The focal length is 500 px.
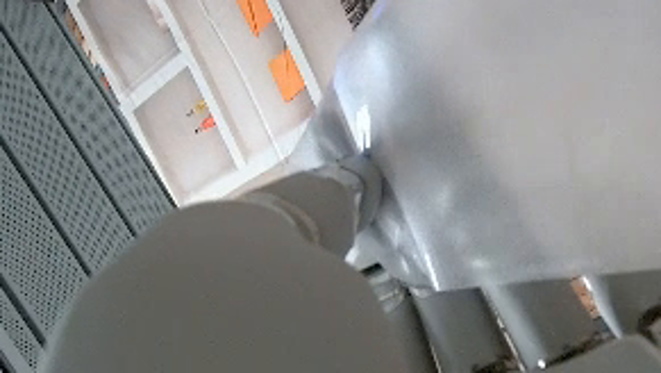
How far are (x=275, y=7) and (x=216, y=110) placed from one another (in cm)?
16.7

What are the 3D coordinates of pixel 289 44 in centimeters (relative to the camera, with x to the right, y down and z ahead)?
(-5.0, -17.2, 72.3)

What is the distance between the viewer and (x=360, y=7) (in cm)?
66.8

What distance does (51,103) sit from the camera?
1.674 meters

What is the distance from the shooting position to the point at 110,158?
5.676 ft

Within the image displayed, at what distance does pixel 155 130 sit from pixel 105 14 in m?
0.175

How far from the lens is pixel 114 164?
1727 mm

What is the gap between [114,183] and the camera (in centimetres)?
168.7

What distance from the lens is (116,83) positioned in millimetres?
879

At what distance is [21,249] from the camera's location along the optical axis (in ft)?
4.492

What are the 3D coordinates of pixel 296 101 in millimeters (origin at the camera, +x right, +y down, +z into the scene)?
(-42, -105, 731)

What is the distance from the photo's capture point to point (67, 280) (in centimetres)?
140.7

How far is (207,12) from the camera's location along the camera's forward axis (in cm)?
77.7

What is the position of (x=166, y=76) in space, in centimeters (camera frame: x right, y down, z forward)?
(-24.0, -14.7, 83.0)

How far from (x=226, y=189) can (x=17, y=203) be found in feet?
2.904

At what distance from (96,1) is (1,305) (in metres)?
0.765
